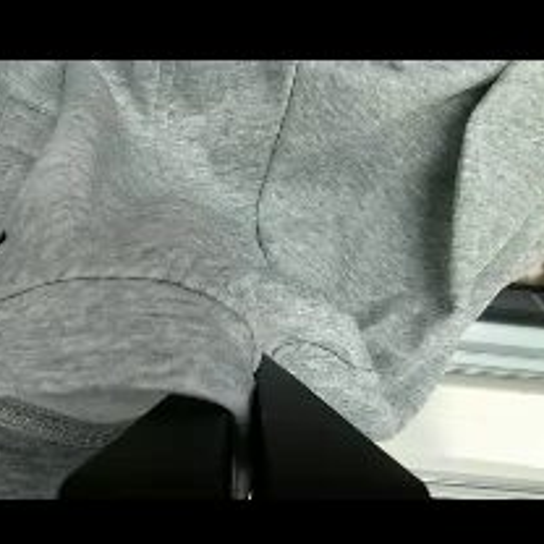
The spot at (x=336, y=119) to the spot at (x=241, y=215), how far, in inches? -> 2.6
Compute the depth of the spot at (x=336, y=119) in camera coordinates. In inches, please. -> 11.5
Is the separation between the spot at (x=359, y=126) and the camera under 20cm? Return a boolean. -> false
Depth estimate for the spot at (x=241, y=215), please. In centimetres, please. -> 30.6
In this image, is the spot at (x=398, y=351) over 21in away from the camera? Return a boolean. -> false
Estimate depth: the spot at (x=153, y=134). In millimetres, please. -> 284
